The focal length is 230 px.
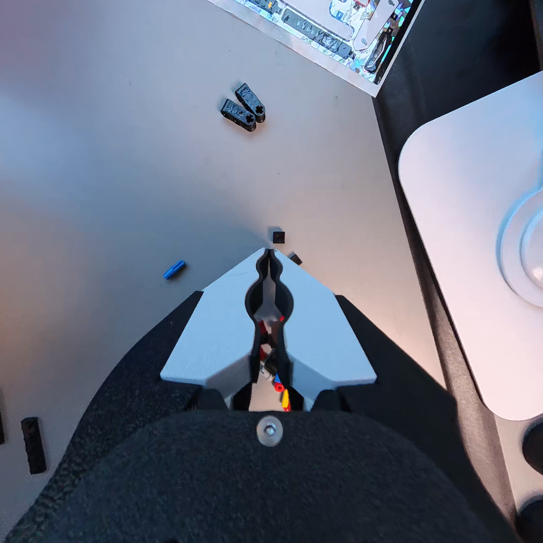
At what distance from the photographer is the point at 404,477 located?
0.04 metres

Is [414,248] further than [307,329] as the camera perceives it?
Yes

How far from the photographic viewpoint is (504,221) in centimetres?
15.7

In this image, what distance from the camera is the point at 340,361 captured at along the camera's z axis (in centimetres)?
6.9

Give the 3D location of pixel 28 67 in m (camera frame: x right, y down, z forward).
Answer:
(-0.152, -0.128, 0.142)

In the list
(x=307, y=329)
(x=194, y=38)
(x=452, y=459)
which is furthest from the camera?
(x=194, y=38)

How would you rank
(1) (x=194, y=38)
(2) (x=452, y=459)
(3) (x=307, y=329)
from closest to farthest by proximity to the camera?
(2) (x=452, y=459), (3) (x=307, y=329), (1) (x=194, y=38)

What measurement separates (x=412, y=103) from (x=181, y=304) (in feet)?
0.62

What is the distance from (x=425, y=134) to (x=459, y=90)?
0.04 metres

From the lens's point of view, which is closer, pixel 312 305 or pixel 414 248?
pixel 312 305

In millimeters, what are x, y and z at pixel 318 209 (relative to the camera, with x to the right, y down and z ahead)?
(32, -42, 156)

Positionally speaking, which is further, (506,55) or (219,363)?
(506,55)

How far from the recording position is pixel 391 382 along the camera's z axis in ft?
0.21

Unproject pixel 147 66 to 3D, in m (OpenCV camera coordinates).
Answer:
(-0.079, -0.131, 0.145)

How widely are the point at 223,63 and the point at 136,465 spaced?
19.9cm

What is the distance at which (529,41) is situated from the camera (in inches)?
5.94

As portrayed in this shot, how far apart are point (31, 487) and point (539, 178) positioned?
0.42m

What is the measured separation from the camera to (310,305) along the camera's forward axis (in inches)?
3.51

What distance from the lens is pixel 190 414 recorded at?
0.05 meters

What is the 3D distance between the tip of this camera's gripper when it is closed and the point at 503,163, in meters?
0.17

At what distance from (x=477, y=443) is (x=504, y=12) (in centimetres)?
30.1

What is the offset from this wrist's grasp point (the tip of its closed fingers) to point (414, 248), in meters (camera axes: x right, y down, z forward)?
(0.101, -0.002, 0.008)

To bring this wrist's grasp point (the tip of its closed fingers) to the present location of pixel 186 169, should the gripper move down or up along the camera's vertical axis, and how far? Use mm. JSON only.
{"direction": "up", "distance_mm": 53}

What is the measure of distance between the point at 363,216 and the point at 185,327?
135 millimetres

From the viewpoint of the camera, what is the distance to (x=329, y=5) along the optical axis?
143 mm

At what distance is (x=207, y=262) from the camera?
15.7 cm

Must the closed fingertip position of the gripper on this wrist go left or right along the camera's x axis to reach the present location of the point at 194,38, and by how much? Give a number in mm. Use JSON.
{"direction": "left", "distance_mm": 49}
